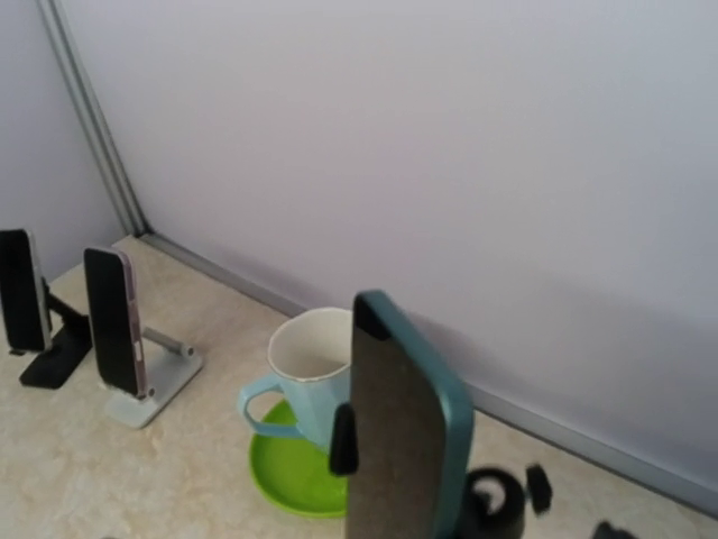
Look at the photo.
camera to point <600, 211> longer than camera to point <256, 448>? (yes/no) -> no
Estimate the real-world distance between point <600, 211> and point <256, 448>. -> 34.3 centimeters
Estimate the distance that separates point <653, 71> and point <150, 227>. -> 86.0 centimeters
